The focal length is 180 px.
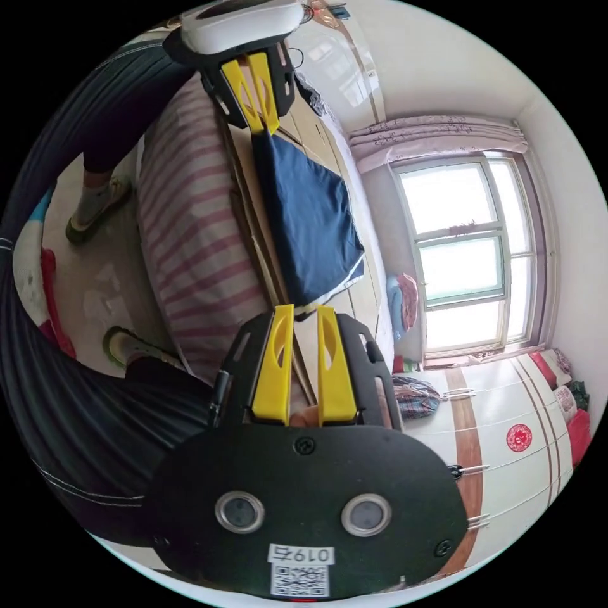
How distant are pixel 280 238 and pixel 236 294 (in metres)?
0.136

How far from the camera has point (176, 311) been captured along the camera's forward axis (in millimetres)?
427

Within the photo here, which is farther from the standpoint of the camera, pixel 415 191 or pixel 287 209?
pixel 415 191

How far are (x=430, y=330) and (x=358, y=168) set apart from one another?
3.391 metres

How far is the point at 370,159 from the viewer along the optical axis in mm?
2145

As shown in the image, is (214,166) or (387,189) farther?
(387,189)

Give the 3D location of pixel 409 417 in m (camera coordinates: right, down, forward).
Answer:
(1.503, 1.547, 1.988)

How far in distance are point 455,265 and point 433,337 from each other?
1.565 m

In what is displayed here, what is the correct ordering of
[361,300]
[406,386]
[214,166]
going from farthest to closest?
1. [406,386]
2. [361,300]
3. [214,166]

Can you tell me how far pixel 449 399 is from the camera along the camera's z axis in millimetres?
1979

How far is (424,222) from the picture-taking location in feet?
8.463

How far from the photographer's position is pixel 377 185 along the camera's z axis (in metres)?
2.456

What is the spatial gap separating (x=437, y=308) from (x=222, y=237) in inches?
152.73

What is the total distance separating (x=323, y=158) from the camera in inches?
27.85

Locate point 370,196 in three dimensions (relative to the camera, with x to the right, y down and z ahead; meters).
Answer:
(1.151, -1.906, 2.577)

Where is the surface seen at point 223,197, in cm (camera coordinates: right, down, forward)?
(-15.4, -21.1, 28.3)

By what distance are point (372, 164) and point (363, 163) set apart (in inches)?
5.31

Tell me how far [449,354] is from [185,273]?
14.658ft

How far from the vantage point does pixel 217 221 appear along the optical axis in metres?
0.291

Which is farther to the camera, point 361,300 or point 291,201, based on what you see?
point 361,300

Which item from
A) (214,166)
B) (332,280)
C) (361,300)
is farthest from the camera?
(361,300)

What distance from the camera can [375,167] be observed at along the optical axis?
88.23 inches

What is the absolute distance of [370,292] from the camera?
3.408 feet
